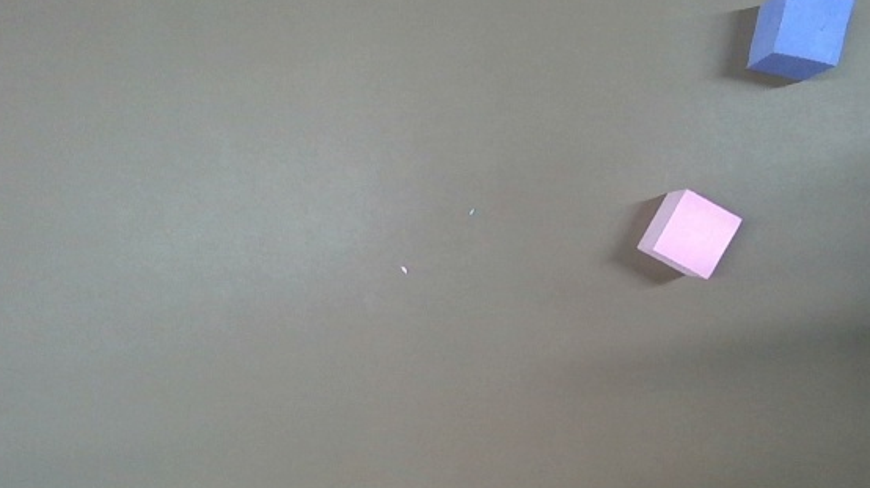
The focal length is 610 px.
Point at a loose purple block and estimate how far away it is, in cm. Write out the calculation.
Position in the image: (798, 30)
Opposite edges: (755, 20), (844, 42)
Apparent size = √((844 - 755)² + (42 - 20)²) = 92 px
Real size ≈ 8.2 cm
Distance from the camera = focal length × real size / apparent size = 610 × 8.2 / 92 = 54.4 cm
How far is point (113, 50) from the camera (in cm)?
59.0
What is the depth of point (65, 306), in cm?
61.9
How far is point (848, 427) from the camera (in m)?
0.640
